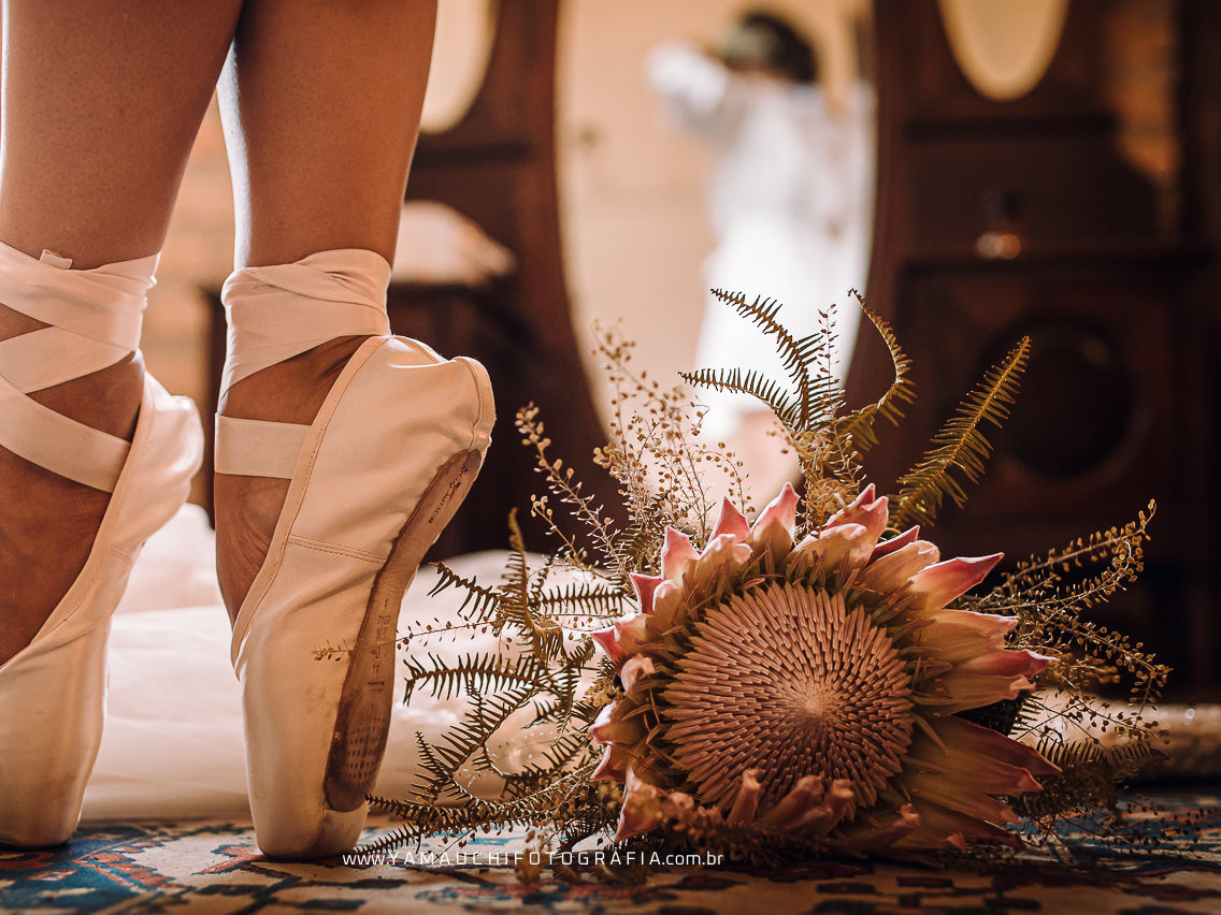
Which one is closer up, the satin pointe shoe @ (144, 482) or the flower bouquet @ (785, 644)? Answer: flower bouquet
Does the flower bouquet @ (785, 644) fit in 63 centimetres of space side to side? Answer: yes
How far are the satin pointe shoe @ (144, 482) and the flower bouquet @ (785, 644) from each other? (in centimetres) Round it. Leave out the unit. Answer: 32
